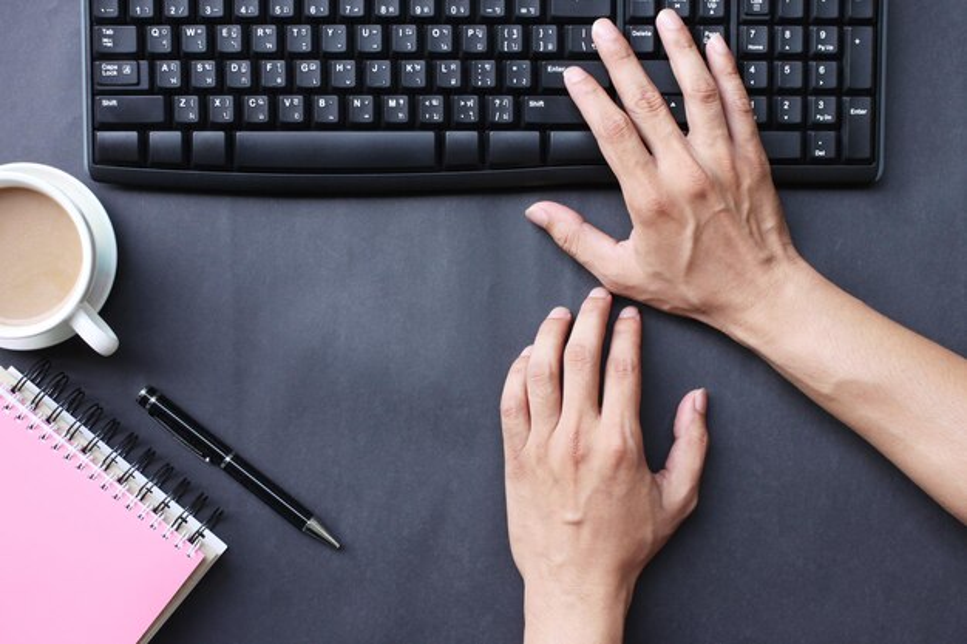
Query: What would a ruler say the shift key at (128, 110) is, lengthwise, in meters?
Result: approximately 0.038 meters
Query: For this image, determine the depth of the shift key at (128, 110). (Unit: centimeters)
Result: approximately 80.2 centimeters
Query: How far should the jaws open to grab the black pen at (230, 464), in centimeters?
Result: approximately 1.2 centimeters
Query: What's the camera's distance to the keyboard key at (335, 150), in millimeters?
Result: approximately 807 millimeters
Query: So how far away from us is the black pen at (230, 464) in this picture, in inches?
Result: approximately 32.7 inches
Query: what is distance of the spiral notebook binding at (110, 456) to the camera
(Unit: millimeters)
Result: approximately 829 millimeters
